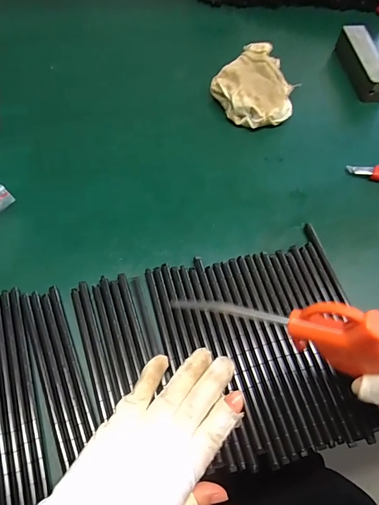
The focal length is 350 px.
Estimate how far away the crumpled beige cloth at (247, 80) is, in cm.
43.8
